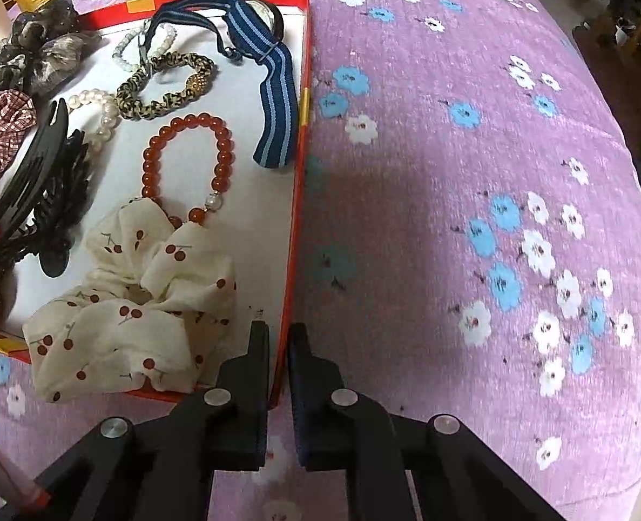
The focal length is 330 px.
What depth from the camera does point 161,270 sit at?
0.375ft

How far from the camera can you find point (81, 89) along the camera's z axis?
170mm

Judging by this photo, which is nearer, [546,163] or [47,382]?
[47,382]

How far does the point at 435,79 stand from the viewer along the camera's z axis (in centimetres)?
18.7

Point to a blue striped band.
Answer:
(272, 101)

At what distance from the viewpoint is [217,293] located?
0.12 m

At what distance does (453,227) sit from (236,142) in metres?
0.12

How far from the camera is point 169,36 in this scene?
177 millimetres

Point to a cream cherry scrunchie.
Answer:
[138,306]

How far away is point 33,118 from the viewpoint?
0.491 ft

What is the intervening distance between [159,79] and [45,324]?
165mm

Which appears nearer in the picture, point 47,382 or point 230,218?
point 47,382

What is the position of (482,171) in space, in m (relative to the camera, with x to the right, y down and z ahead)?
(0.092, -0.048, 0.165)

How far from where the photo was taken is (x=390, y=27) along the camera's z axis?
0.20 m

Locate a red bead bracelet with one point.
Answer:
[186, 165]

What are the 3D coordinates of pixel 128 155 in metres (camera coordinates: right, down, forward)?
(-0.106, -0.059, 0.156)

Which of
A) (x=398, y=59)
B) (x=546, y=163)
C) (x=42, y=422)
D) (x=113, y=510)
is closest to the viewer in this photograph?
(x=113, y=510)

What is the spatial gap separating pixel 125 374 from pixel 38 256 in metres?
0.11

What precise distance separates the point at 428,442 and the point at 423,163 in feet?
0.45

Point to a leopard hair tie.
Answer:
(166, 89)

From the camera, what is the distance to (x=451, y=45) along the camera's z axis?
0.20 m
